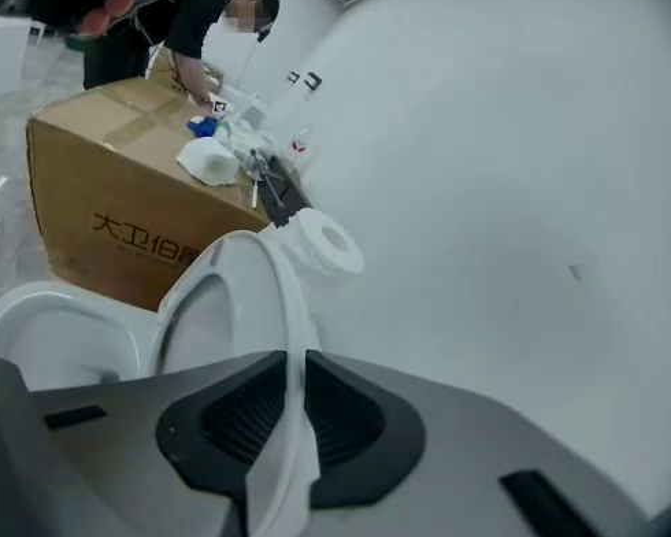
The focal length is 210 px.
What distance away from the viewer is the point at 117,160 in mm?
241

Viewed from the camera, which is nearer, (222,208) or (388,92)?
(222,208)

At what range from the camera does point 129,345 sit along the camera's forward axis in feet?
0.887

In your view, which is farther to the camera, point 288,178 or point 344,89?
point 344,89

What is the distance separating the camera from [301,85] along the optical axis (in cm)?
149.9

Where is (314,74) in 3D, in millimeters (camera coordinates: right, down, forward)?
(-100, -1399, 1141)

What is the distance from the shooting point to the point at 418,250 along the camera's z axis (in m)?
0.387

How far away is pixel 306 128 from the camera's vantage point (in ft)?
2.254

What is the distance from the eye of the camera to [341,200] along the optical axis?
59.4 cm

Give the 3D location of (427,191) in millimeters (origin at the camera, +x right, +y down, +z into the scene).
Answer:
(195, -156, 404)

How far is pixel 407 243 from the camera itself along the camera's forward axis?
40.7 centimetres

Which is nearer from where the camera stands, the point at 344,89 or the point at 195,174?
the point at 195,174

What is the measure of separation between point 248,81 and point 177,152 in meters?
3.046

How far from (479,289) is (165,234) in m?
0.674

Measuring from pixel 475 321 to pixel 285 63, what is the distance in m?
3.387

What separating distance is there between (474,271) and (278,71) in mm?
3303

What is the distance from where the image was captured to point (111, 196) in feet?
0.944
